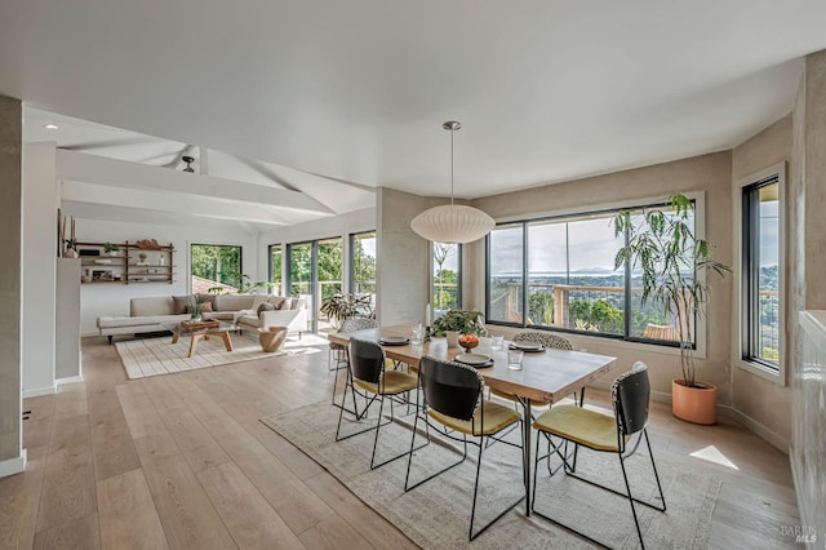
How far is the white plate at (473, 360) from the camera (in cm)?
242.0
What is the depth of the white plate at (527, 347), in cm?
277.3
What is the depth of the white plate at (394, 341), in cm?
301.0
